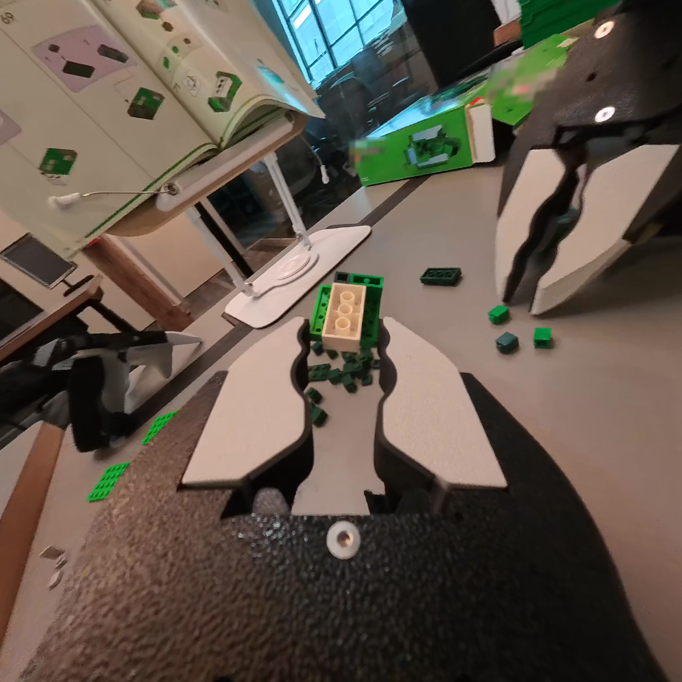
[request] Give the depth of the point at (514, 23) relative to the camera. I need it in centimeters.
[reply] approximately 66.7 centimeters
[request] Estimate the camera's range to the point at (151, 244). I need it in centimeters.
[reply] approximately 313.6 centimeters
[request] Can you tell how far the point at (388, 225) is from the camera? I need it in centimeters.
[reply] approximately 40.8 centimeters
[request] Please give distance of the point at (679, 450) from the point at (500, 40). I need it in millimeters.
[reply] approximately 1033 millimeters
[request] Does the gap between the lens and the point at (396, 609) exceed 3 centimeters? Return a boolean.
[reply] true
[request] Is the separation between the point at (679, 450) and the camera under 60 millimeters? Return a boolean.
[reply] false
